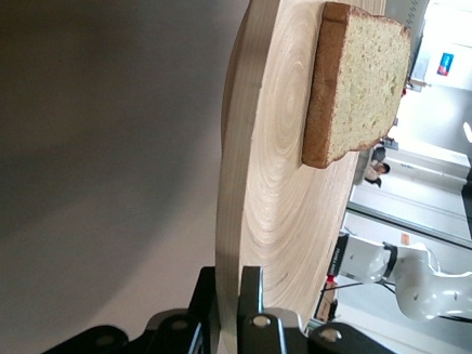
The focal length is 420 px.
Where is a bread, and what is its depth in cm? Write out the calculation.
Pixel: (358, 84)
Edge pixels: (347, 153), (369, 13)
Size in pixels = √((369 − 347)² + (153 − 13)²) = 142 px
True size ≈ 8.5 cm
Depth = focal length × true size ÷ size in pixels = 420 × 8.5 ÷ 142 = 25.1 cm
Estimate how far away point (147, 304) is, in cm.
37.8
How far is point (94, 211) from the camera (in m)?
0.262
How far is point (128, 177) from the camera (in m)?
0.288
